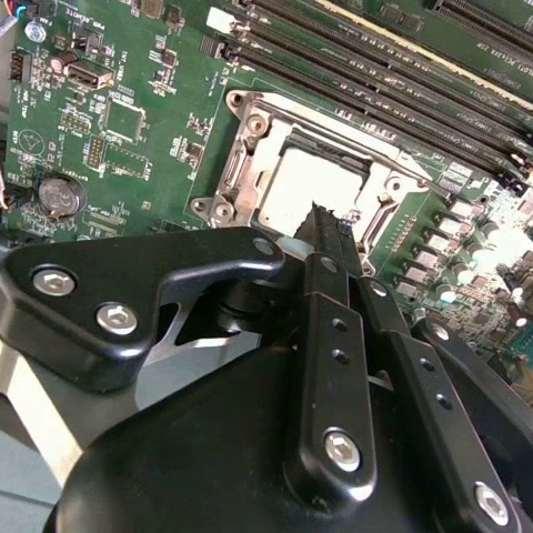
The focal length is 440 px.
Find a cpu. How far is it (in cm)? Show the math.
Pixel: (308, 182)
Endpoints: (270, 180), (343, 214)
Apparent size = √((343 − 270)² + (214 − 180)²) = 81 px
Physical size ≈ 3.9 cm
Distance = focal length × physical size ÷ apparent size = 440 × 3.9 ÷ 81 = 21.2 cm
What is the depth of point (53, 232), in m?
0.236
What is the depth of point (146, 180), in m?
0.216
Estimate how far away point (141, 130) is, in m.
0.203
